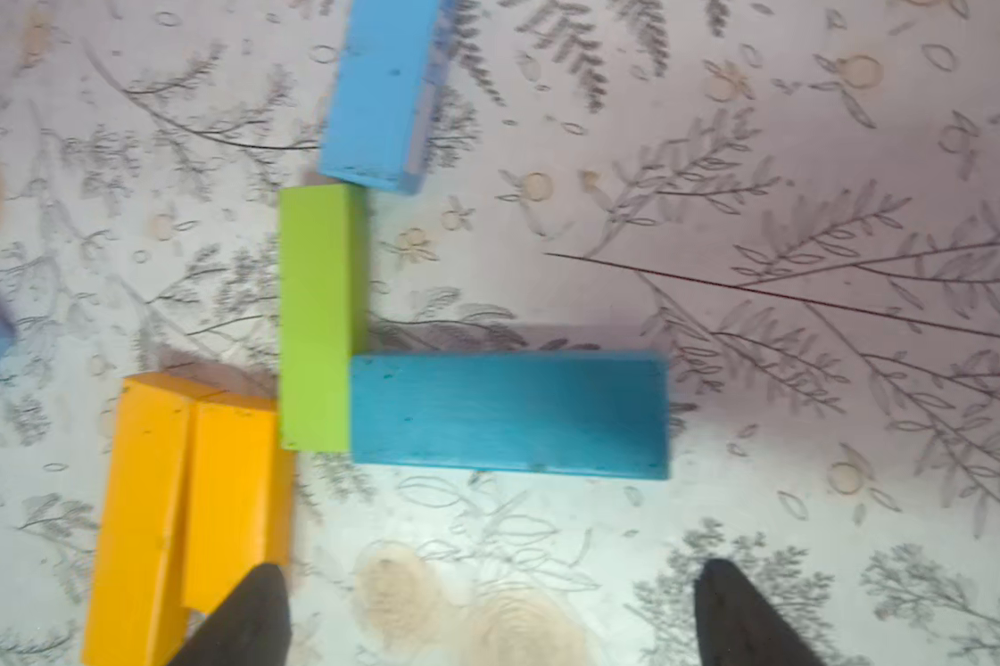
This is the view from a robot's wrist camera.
Query: What's the actual width across the lime green bar near <322, 213>? (Unit: inches) Number only.
Result: 1.0
Query: how far is the blue block near <572, 414> from the lime green bar near <322, 213> in real life
(Unit: inches) Number only.
Result: 3.6
Query: Could you check which is nearer to the camera, the lime green bar near <322, 213> or the blue block near <572, 414>?
Result: blue block
Query: The length of the blue block near <572, 414> is what? (Unit: inches) Number only.
Result: 3.5
